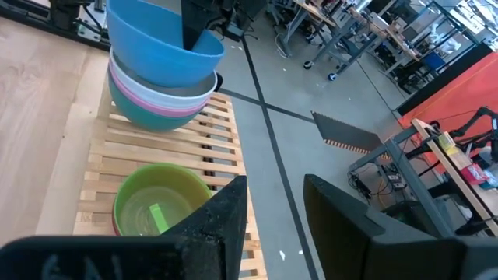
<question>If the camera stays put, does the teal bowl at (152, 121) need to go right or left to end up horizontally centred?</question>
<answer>Right.</answer>
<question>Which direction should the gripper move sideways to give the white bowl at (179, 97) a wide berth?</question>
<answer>Right.</answer>
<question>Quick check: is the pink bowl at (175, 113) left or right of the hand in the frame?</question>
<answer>Left.</answer>
